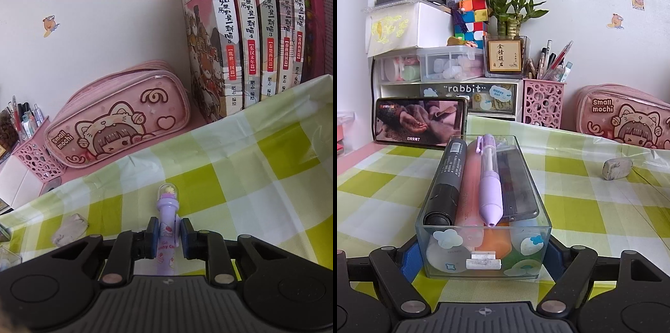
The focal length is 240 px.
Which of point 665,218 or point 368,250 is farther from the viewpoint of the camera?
point 665,218

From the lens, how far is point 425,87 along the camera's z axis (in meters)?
0.33

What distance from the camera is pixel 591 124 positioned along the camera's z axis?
377 mm

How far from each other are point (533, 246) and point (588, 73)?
405 millimetres

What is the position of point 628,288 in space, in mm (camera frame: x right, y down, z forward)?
(43, 40, 64)

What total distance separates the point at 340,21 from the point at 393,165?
0.47 m

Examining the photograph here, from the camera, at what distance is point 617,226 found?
18.7cm

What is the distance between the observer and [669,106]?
33.7 cm

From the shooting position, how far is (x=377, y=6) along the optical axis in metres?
0.24

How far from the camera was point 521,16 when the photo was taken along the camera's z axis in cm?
36.2

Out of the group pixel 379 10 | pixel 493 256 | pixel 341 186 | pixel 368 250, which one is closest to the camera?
pixel 493 256

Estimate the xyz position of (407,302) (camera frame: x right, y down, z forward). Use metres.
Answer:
(-0.028, 0.040, 0.058)

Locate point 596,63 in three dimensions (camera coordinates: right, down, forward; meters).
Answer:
(0.183, -0.201, 0.408)

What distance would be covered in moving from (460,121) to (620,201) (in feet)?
0.74

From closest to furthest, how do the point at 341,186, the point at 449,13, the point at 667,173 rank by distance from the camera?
the point at 341,186, the point at 667,173, the point at 449,13

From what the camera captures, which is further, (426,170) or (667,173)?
(667,173)

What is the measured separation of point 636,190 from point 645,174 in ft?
0.21

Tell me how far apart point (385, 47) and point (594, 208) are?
32.0 cm

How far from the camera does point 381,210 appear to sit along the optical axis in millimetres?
189

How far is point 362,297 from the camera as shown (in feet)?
0.18

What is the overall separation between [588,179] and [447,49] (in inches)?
9.66

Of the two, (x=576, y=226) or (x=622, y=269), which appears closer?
(x=622, y=269)

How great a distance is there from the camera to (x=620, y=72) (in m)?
0.41
